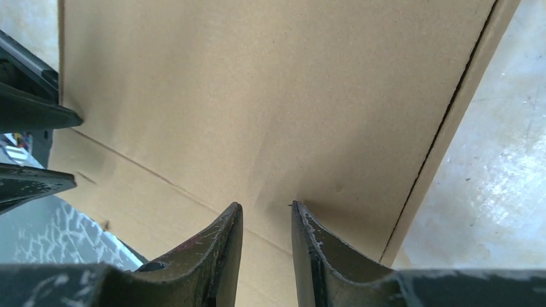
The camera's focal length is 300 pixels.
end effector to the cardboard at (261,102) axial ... 41 millimeters.
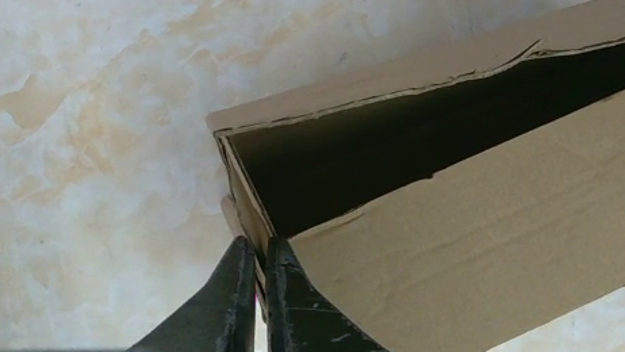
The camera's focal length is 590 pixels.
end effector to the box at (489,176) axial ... 37 millimeters.
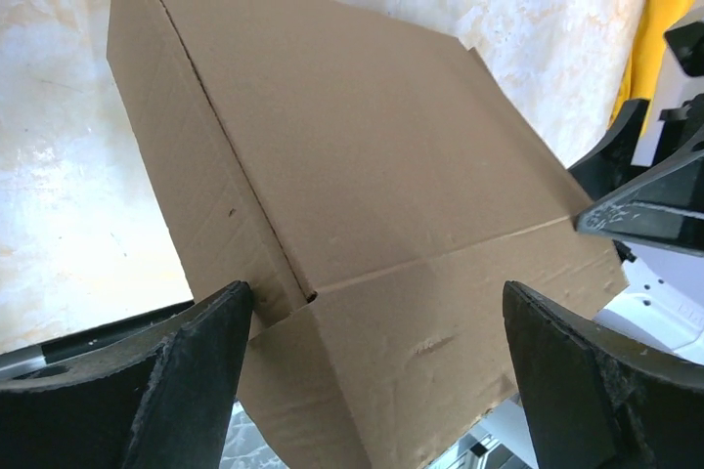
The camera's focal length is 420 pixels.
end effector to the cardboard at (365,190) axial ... 39 millimeters.
